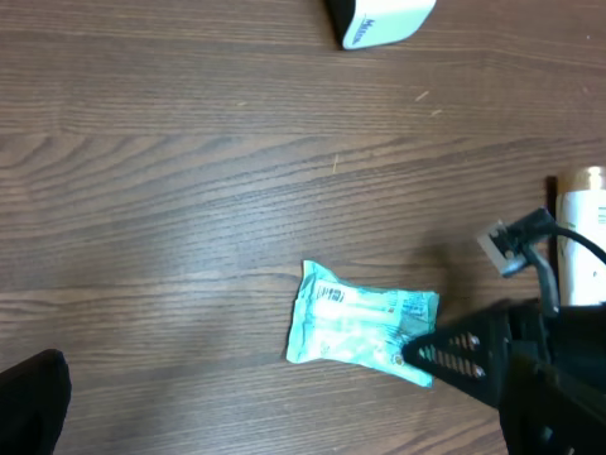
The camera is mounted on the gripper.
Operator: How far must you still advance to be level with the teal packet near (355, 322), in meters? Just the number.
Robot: 0.223
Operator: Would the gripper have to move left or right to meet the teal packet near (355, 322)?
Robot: right
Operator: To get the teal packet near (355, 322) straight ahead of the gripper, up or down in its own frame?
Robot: down
